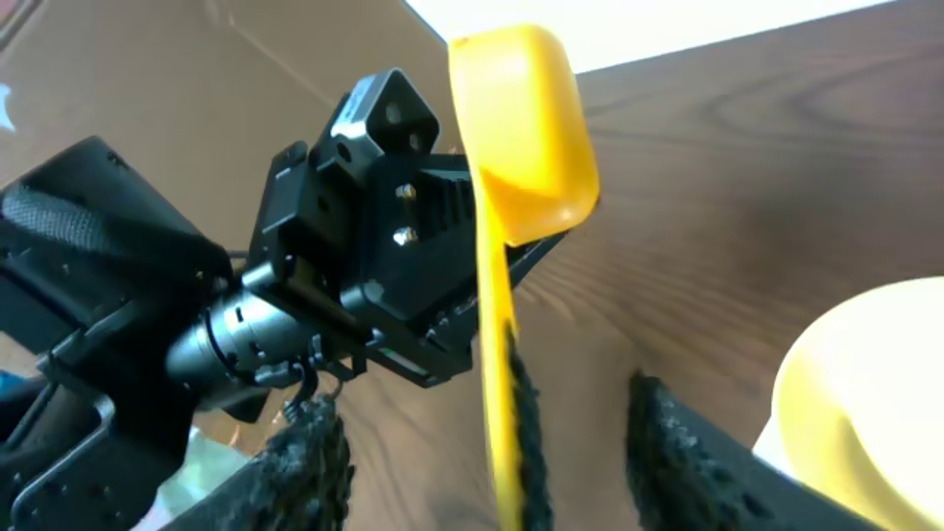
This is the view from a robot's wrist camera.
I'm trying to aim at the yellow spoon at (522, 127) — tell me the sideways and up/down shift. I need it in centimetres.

right: 1.3 cm, up: 5.3 cm

